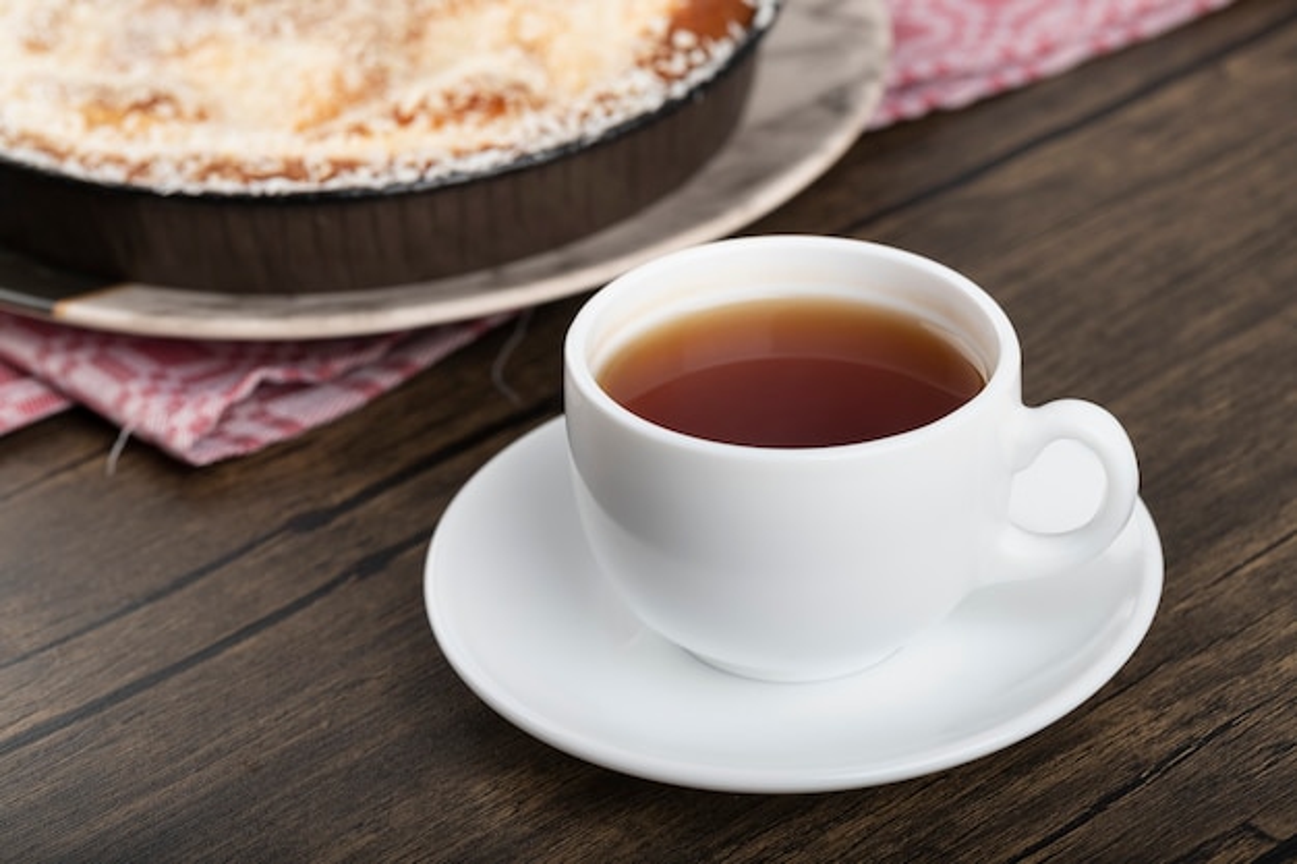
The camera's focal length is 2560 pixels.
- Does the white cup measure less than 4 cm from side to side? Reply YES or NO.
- NO.
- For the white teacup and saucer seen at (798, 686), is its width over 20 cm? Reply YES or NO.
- NO.
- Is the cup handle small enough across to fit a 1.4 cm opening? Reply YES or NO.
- NO.
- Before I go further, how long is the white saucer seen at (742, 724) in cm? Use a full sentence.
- The maximum extent of the white saucer seen at (742, 724) is roughly 13.9 cm.
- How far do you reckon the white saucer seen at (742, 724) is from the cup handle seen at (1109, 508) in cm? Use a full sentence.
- The cup handle seen at (1109, 508) lies at a distance from the white saucer seen at (742, 724) of about 8.6 cm.
